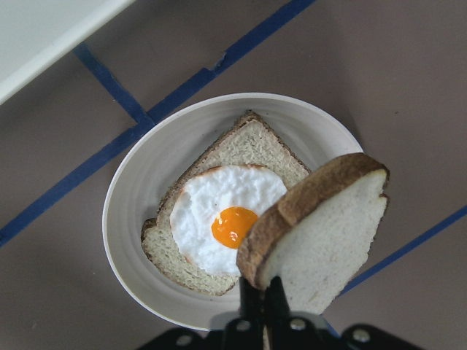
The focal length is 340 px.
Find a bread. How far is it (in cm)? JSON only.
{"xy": [311, 240], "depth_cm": 15.4}
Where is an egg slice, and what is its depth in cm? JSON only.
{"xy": [220, 203], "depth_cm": 23.3}
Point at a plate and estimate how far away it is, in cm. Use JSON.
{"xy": [317, 138], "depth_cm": 24.2}
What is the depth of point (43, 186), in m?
0.24
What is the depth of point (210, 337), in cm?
11.6
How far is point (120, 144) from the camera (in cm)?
23.3
